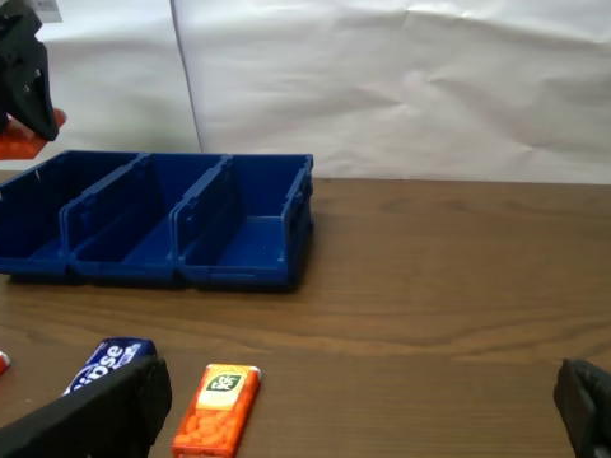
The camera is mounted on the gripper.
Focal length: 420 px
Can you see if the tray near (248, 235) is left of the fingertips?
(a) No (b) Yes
(b)
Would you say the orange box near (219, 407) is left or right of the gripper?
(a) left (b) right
(a)
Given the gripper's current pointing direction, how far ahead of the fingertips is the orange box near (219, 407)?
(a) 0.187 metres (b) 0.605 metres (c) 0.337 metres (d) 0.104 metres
(d)
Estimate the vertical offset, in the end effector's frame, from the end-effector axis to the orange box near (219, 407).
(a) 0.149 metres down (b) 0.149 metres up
(a)
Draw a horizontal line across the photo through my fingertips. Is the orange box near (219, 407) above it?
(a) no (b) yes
(a)
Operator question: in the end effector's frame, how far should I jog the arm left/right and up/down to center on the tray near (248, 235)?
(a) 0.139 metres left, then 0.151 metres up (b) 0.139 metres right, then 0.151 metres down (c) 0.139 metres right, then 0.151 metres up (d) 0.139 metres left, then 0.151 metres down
(d)
